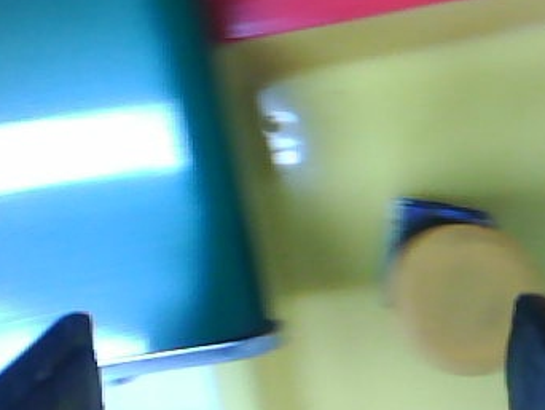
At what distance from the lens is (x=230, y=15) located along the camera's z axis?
0.233 m

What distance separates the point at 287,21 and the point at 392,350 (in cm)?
11.9

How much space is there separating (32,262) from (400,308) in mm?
95

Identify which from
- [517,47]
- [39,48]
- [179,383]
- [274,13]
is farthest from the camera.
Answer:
[179,383]

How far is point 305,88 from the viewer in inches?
10.44

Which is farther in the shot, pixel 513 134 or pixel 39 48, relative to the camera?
pixel 513 134

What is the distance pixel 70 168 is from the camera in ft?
0.668

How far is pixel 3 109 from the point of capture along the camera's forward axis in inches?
7.98

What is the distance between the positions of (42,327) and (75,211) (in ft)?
0.104

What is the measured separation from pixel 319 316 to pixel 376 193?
4.7cm

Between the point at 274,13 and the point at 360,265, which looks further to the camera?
the point at 360,265

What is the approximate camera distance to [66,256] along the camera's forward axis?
20.6 centimetres

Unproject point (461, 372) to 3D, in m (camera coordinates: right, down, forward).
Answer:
(0.047, 0.041, 0.198)

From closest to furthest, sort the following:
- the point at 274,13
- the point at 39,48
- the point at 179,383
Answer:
the point at 39,48
the point at 274,13
the point at 179,383

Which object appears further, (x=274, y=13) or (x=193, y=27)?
(x=274, y=13)

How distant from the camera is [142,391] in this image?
0.283m

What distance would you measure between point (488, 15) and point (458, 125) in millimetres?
38

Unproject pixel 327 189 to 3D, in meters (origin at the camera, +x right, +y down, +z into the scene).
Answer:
(0.019, -0.005, 0.269)

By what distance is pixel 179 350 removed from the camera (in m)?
0.206

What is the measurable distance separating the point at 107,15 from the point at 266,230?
0.101 m

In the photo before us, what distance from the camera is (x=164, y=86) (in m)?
0.200

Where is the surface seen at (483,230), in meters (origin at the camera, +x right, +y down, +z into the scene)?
(0.053, 0.006, 0.196)

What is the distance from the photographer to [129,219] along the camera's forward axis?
204 millimetres
